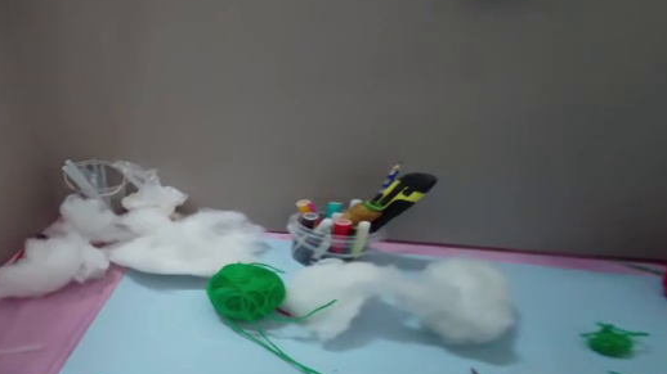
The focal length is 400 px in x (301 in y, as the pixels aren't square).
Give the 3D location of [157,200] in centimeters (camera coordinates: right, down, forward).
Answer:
(-20.1, 1.3, 51.1)

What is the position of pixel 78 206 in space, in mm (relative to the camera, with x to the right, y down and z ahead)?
(-268, 19, 422)

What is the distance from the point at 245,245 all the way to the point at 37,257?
26.9 cm

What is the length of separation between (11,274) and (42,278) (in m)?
0.034

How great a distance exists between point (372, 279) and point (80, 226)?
1.034 feet

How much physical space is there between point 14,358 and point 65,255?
0.152 m

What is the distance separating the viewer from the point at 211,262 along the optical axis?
47.0cm

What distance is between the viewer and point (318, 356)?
390 millimetres

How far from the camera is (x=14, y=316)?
12.82 inches

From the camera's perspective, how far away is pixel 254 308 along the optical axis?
38.4cm

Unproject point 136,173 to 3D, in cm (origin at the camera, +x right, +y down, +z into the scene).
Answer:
(-22.3, -3.3, 49.4)

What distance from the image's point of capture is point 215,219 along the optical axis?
53.1 cm

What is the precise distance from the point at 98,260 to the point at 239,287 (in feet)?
0.554

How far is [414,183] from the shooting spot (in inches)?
20.60

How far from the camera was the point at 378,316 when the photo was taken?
46.9cm

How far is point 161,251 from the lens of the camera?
451 millimetres

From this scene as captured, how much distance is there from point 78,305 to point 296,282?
23.4cm

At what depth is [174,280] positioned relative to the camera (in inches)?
18.04
